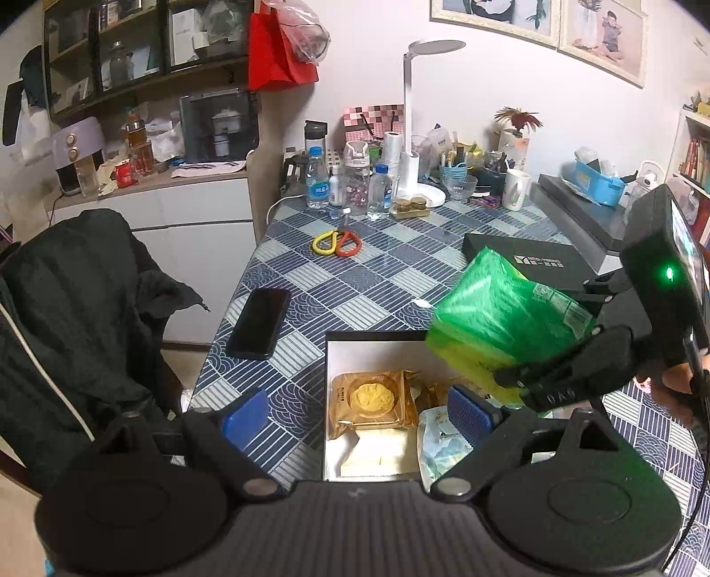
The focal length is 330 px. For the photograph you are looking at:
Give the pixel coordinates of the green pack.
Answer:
(502, 320)

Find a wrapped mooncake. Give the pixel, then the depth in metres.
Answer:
(373, 397), 0.357 metres

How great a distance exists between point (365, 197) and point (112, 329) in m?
0.660

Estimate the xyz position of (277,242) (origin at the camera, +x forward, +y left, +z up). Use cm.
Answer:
(74.9, 18.5, 16.1)

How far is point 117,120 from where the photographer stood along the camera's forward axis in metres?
0.951

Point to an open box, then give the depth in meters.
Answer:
(373, 337), 0.384 meters

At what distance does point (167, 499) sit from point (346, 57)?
1275 millimetres

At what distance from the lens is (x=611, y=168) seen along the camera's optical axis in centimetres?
84.6

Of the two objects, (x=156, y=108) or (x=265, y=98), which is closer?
(x=265, y=98)

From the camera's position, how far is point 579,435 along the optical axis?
2.67 inches

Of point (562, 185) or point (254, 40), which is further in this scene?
point (562, 185)

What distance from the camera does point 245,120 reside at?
848 millimetres

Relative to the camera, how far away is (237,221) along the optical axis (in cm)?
94.2

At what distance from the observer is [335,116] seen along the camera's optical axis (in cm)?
107.5

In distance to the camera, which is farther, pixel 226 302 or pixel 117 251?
pixel 226 302

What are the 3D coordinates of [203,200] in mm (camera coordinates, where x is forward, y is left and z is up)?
(891, 462, 335)

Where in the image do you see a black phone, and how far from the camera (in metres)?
(260, 322), 0.533 metres

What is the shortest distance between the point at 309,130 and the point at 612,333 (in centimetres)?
98.6

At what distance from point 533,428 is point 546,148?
143.1 centimetres

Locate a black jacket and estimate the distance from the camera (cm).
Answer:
(76, 320), 36.3 cm

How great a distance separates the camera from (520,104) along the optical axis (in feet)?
3.218

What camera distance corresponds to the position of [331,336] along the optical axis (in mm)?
382

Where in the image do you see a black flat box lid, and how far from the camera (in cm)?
(528,262), 64.7 cm
